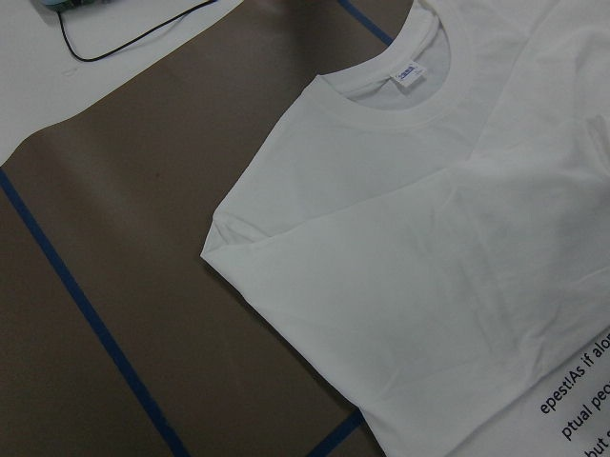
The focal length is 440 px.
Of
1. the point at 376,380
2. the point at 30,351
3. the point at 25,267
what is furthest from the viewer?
the point at 25,267

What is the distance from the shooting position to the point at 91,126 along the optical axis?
454 millimetres

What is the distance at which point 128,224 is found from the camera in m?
0.413

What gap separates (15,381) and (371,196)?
1.127ft

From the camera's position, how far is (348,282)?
38.1 centimetres

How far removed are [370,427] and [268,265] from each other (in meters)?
0.155

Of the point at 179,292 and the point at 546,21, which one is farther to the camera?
the point at 546,21

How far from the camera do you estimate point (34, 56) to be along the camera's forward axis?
628mm

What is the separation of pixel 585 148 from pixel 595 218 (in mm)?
72

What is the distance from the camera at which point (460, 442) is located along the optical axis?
1.089ft

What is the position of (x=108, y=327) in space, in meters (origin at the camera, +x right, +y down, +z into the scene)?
(-0.169, 0.083, 0.380)

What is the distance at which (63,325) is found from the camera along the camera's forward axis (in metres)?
0.383

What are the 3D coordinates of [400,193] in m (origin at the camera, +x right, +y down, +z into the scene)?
(0.088, -0.034, 0.408)

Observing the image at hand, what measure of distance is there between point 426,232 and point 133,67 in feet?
1.540

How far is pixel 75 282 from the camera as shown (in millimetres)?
396

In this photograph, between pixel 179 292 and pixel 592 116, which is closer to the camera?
pixel 179 292

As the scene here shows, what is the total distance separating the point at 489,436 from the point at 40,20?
775mm

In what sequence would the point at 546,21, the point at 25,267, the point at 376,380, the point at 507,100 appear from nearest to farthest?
the point at 376,380 → the point at 25,267 → the point at 507,100 → the point at 546,21

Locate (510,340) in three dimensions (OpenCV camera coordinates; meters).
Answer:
(0.163, 0.087, 0.354)

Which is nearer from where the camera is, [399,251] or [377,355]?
[377,355]

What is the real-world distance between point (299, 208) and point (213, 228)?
0.082 m

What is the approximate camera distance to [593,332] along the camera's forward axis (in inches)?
13.89

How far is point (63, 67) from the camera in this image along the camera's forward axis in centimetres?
61.9
